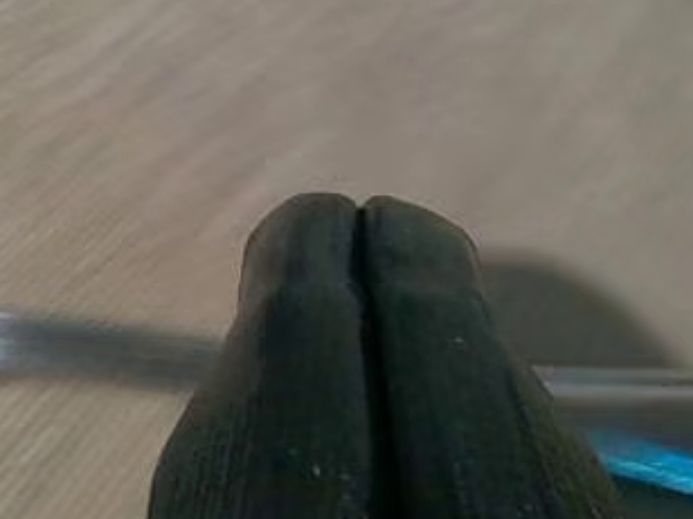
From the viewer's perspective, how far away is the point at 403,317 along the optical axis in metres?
0.074

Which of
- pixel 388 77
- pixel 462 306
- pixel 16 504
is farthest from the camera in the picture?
pixel 388 77

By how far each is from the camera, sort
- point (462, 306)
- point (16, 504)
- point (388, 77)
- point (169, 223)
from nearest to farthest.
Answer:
point (462, 306) < point (16, 504) < point (169, 223) < point (388, 77)

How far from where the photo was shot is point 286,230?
0.096m

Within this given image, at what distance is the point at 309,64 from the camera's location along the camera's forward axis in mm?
151

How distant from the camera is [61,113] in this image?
0.461ft

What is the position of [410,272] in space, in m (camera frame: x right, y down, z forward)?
(0.006, 0.001, 0.082)

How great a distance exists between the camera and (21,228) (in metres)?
0.126

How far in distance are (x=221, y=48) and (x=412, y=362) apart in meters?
0.097

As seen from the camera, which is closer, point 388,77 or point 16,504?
point 16,504

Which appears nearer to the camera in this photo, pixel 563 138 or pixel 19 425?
pixel 19 425

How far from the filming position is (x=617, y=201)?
13.8 centimetres

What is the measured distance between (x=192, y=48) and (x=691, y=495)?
3.95 inches

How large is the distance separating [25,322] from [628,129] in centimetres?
9.7

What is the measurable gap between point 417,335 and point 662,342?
2.45 inches

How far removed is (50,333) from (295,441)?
0.064 meters

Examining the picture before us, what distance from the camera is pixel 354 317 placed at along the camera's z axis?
0.249 ft

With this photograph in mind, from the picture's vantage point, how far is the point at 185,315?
0.119 m

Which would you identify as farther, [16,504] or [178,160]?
[178,160]

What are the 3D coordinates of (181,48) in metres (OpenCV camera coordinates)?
(-0.029, -0.036, 0.151)

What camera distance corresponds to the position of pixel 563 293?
12.7 centimetres

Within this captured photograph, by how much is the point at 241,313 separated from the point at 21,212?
0.191ft

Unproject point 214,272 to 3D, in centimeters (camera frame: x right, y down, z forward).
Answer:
(-1.8, 0.2, 12.4)
